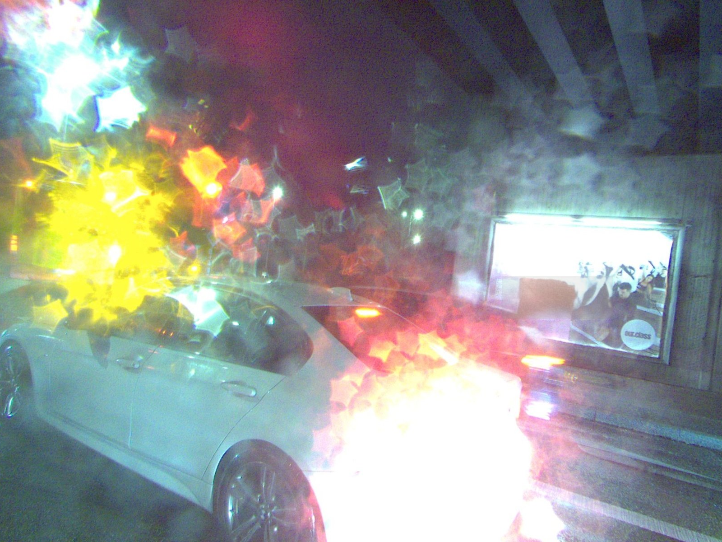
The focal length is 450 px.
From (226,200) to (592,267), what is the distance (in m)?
9.29

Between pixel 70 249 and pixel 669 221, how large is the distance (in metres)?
14.2

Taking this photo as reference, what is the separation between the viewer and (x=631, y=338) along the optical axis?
9370mm

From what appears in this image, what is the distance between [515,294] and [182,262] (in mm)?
20539

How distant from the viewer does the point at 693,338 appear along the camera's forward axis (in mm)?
8933

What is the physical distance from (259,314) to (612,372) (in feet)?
30.6

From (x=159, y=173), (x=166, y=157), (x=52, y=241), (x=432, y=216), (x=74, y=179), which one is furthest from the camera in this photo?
(x=166, y=157)

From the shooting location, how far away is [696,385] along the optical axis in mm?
8853

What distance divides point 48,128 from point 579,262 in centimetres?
2657

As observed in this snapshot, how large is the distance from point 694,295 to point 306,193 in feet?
77.3

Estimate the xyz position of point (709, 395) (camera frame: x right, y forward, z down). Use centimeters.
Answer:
(665, 850, 229)

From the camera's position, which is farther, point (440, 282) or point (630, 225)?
point (440, 282)

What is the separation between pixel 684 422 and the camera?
6303 mm

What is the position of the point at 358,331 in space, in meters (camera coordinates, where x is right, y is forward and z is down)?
(-0.01, 2.87, 0.38)

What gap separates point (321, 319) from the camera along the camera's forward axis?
262 centimetres

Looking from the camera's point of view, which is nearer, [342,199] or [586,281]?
[586,281]

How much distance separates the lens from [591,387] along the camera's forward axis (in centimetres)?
800

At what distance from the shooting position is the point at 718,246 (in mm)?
8855

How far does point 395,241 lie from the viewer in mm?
37941

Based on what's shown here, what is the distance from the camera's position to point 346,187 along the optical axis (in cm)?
3004

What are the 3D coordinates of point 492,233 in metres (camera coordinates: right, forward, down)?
(3.19, 10.84, -0.88)

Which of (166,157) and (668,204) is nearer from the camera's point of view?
(668,204)

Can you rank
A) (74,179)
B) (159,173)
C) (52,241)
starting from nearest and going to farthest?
(52,241) → (74,179) → (159,173)
